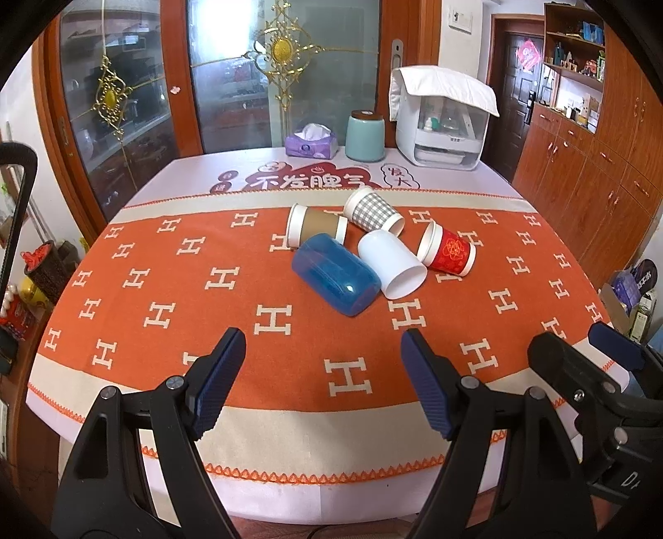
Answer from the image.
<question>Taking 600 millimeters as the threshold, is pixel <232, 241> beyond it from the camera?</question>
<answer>no</answer>
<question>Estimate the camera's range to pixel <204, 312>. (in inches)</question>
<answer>around 12.5 inches</answer>
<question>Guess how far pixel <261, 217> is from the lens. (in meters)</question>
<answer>around 0.474 meters</answer>
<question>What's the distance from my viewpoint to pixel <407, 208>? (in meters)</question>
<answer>around 0.504 meters</answer>
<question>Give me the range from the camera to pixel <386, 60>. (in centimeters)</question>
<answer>around 59.4 centimeters</answer>
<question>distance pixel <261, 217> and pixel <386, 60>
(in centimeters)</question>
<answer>around 63.5 centimeters</answer>
